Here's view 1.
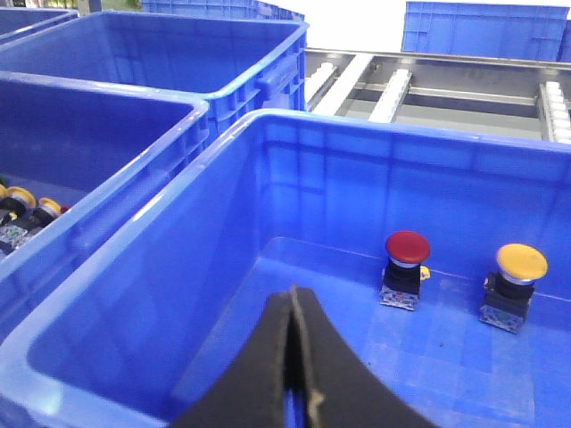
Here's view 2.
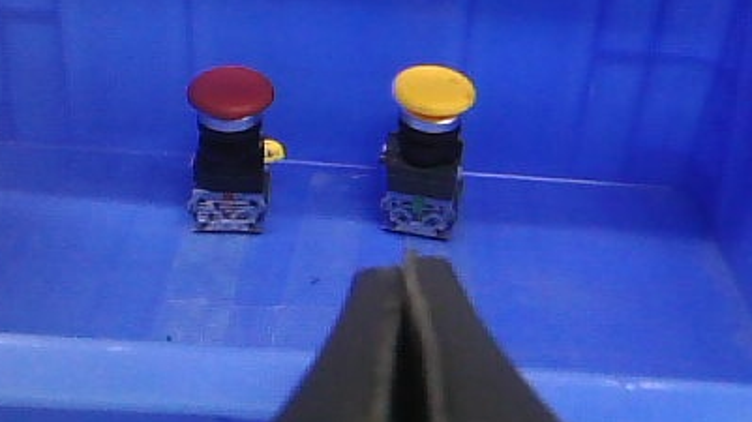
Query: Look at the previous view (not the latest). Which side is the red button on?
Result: Right
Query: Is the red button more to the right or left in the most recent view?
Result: Left
